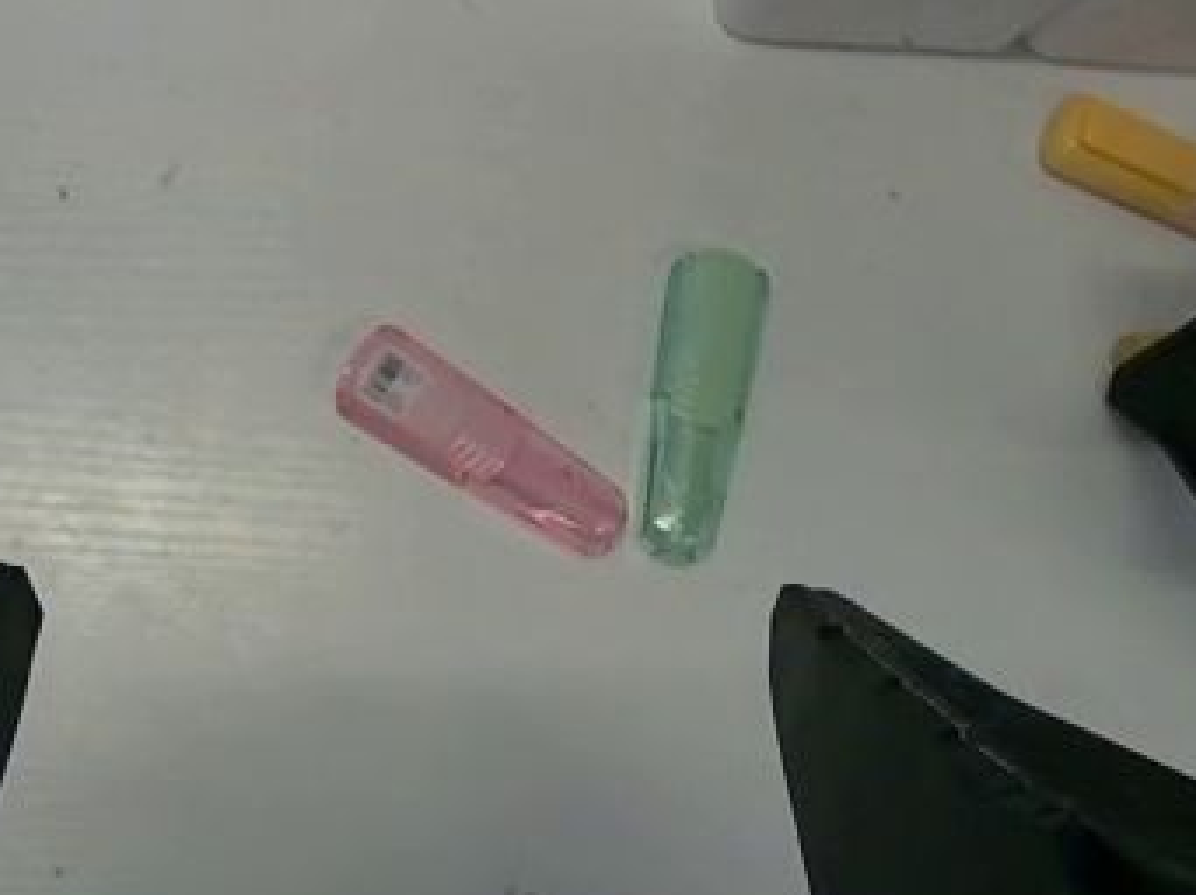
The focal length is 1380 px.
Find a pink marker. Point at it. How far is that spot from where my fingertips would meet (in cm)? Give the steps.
Where the fingertips would meet: at (391, 610), depth ~ 14.9 cm
Pink marker: at (480, 442), depth ~ 35.8 cm
Ahead = object depth - fingertip depth = 35.8 - 14.9 = 20.9 cm
Right of the fingertips ~ 1.5 cm
Down from the fingertips ~ -2.0 cm
Distance = sqrt(ahead**2 + right**2 + down**2) = sqrt(20.9**2 + 1.5**2 + (-2.0)**2) = 21.0 cm
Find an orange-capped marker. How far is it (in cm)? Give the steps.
Pixel: (1166, 169)
Edges: (1144, 215), (1179, 138)
Size in pixels = sqrt((1179 - 1144)**2 + (215 - 138)**2) = 85 px
Physical size ~ 2.3 cm
Distance from the camera = focal length * physical size / size in pixels = 1380 * 2.3 / 85 = 37.3 cm
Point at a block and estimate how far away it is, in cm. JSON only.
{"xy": [708, 382], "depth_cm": 36.9}
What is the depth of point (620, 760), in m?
0.36
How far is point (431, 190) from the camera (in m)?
0.38
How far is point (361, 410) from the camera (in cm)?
35.7
